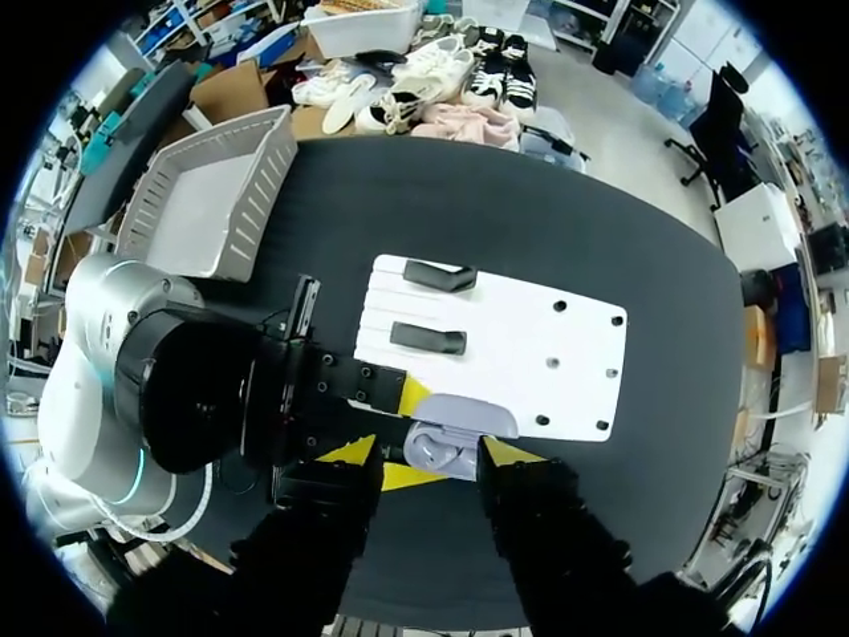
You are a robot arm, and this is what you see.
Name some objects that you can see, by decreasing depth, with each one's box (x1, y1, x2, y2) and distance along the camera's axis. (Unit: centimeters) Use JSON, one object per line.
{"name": "white sneaker", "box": [356, 78, 440, 134], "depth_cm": 51.3}
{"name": "pink cloth", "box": [411, 104, 520, 151], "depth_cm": 49.2}
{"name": "white plastic board", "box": [354, 255, 627, 442], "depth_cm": 26.8}
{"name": "black plastic handle", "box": [402, 260, 478, 293], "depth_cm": 25.8}
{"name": "black plastic handle", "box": [390, 322, 467, 356], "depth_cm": 24.5}

